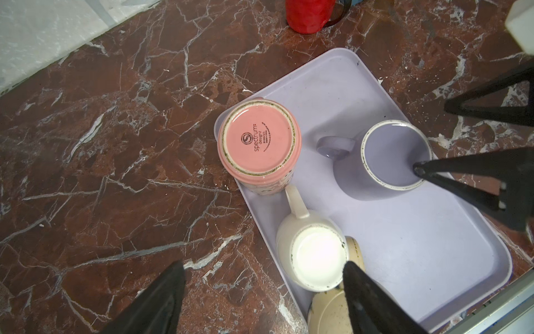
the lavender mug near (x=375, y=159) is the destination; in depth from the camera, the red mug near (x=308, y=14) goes closer
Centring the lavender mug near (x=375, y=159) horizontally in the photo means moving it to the left.
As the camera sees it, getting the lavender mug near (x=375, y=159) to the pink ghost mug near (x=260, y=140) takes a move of 12.6 centimeters to the left, 1.7 centimeters up and 1.7 centimeters back.
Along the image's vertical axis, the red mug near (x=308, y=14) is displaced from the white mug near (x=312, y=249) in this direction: up.
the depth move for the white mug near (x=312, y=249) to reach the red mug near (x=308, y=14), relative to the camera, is farther
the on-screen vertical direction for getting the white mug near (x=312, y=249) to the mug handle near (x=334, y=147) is up
